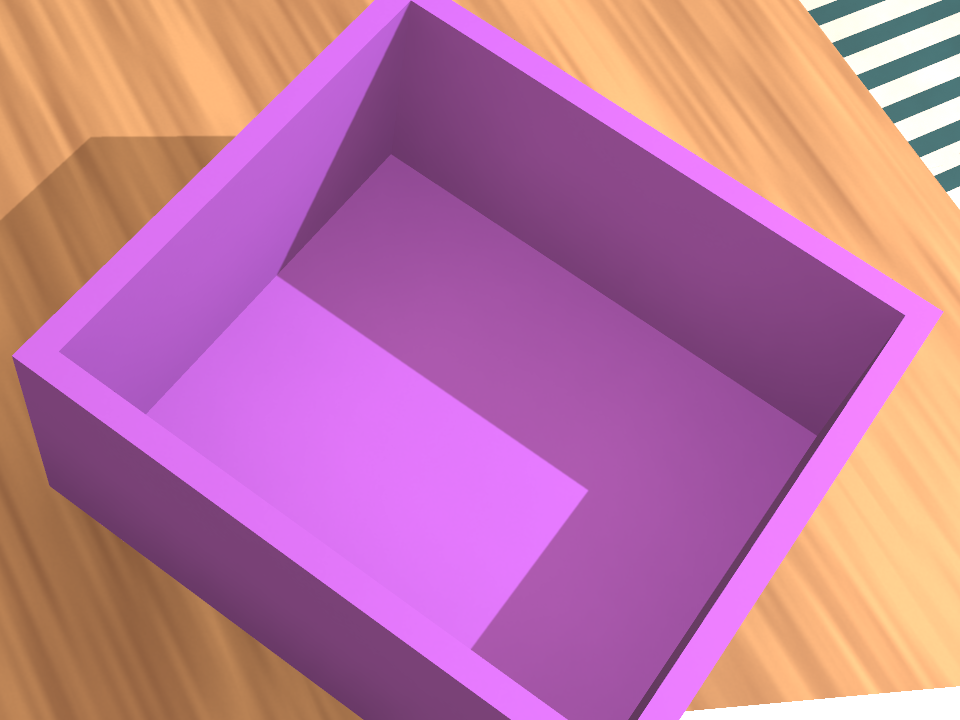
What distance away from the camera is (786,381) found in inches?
13.91

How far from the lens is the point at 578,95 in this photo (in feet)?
1.076

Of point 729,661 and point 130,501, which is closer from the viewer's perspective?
point 130,501

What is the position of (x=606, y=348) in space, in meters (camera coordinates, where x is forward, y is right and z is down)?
(0.366, 0.029, -0.003)

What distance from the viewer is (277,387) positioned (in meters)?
0.350

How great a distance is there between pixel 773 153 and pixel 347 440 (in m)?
0.138

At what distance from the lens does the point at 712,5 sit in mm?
423

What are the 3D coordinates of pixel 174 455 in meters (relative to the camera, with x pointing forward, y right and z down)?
(0.279, -0.054, 0.017)

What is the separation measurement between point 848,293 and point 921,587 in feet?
0.249

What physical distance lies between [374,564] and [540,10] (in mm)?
163

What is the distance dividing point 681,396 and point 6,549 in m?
0.152

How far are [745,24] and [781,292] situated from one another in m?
0.118

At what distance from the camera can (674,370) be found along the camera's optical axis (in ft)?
1.198

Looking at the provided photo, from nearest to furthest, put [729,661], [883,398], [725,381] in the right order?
[883,398] < [729,661] < [725,381]

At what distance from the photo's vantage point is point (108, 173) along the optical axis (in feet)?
1.230

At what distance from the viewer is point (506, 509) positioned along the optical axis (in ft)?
1.127

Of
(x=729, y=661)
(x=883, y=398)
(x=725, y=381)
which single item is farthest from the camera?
(x=725, y=381)

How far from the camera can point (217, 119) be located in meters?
0.386

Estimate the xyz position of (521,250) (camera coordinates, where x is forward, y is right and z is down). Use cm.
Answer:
(37.5, 1.0, -2.6)

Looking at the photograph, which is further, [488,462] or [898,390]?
[898,390]

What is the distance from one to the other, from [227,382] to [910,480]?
157 mm

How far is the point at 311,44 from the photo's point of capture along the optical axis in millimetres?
400

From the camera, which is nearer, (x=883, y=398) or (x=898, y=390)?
(x=883, y=398)
